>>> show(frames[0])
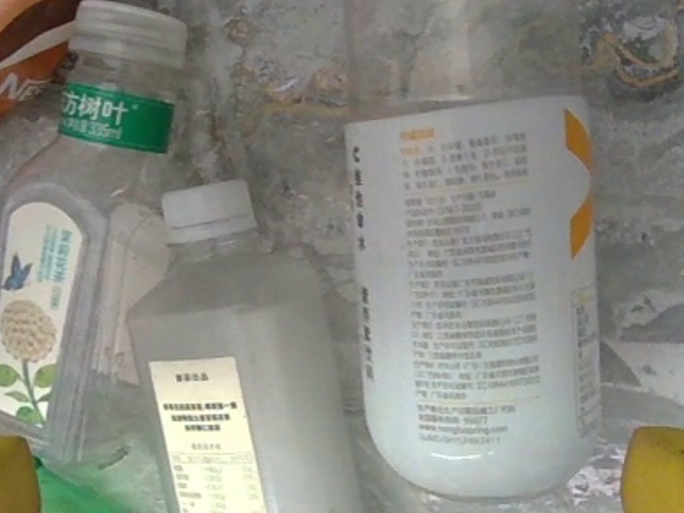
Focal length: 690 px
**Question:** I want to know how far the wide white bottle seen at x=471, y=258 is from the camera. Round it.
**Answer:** 17 centimeters

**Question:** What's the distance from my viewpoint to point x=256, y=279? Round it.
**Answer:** 23 centimeters

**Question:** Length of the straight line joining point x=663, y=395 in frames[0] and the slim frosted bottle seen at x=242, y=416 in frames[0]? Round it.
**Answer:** 13 centimeters

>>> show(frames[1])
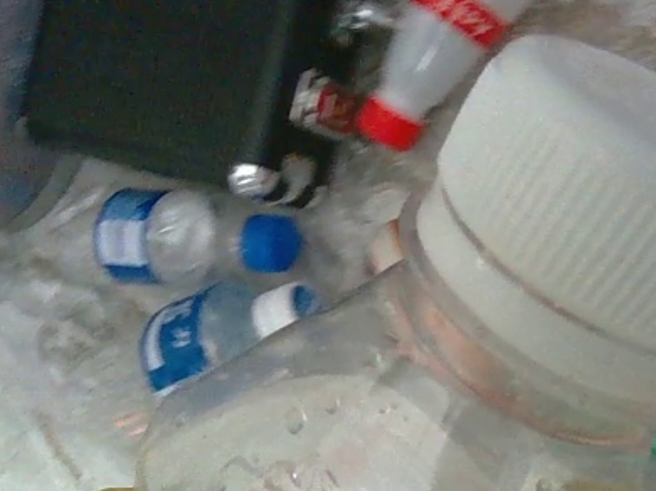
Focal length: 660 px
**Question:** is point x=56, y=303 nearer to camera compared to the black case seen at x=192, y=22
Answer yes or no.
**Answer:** no

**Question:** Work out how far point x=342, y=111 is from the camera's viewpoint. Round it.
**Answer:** 34 centimeters

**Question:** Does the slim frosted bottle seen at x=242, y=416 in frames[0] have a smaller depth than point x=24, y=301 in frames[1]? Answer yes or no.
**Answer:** yes

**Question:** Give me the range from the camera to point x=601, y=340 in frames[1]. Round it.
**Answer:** 7 centimeters

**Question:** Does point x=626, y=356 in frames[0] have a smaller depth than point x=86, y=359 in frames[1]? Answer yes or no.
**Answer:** yes

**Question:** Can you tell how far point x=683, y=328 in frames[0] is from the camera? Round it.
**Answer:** 22 centimeters

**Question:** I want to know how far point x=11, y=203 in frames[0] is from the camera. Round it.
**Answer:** 24 centimeters

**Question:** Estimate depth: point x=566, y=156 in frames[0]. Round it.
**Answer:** 17 centimeters

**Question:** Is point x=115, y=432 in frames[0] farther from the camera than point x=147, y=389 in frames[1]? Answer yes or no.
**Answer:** no

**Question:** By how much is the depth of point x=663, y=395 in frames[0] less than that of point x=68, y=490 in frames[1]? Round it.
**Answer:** 24 centimeters

